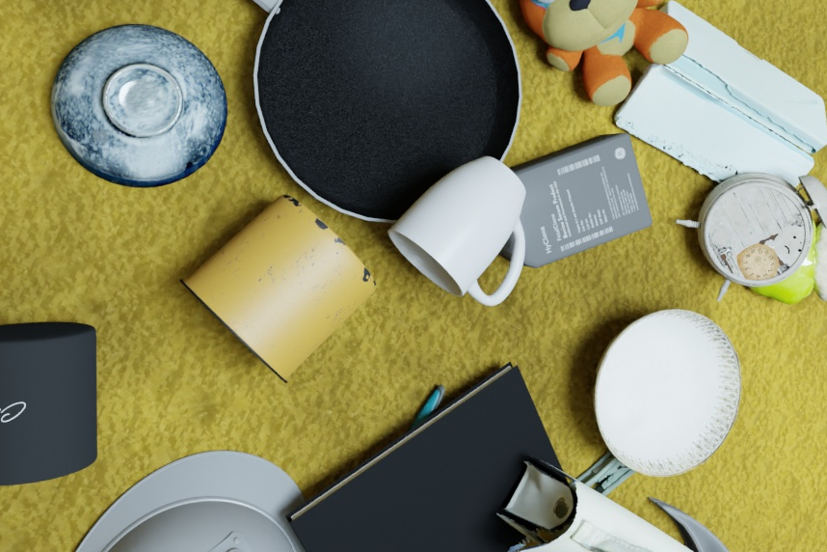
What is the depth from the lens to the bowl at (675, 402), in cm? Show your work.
Edge pixels: (667, 309), (667, 476)
Actual size across the view ≈ 14.6 cm
Size in pixels = 476 - 309 = 167 px
Focal length ≈ 880 px
Distance from the camera = focal length · actual size / size in pixels = 880 · 14.6 / 167 = 76.9 cm
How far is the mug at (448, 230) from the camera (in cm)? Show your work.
Edge pixels: (424, 276), (521, 180)
Actual size across the view ≈ 10.1 cm
Size in pixels = √((521 - 424)² + (276 - 180)²) = 136 px
Distance from the camera = focal length · actual size / size in pixels = 880 · 10.1 / 136 = 65.4 cm
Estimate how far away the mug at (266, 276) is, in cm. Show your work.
Edge pixels: (232, 332), (333, 230)
Actual size across the view ≈ 10.3 cm
Size in pixels = √((333 - 232)² + (332 - 230)²) = 144 px
Distance from the camera = focal length · actual size / size in pixels = 880 · 10.3 / 144 = 62.9 cm
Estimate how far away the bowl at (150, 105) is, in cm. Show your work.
Edge pixels: (50, 105), (227, 105)
Actual size across the view ≈ 11.9 cm
Size in pixels = 227 - 50 = 177 px
Distance from the camera = focal length · actual size / size in pixels = 880 · 11.9 / 177 = 59.2 cm
